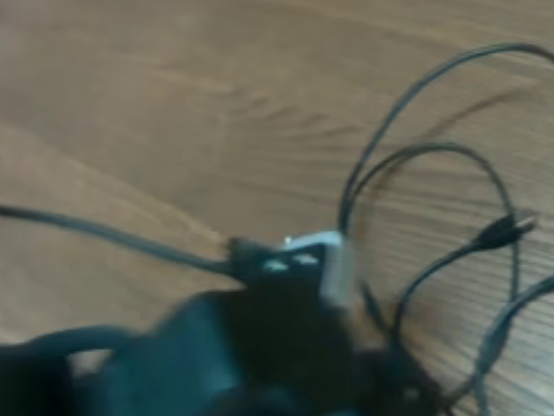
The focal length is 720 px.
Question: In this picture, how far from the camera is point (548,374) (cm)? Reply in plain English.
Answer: I'd say 44.1 cm.

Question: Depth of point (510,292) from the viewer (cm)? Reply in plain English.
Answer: 47.5 cm from the camera.

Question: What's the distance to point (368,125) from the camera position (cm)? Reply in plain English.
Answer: Around 58.5 cm.

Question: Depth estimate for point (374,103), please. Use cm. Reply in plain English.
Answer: Maybe 59.1 cm.

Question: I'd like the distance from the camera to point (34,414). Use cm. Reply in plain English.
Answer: Maybe 25.3 cm.

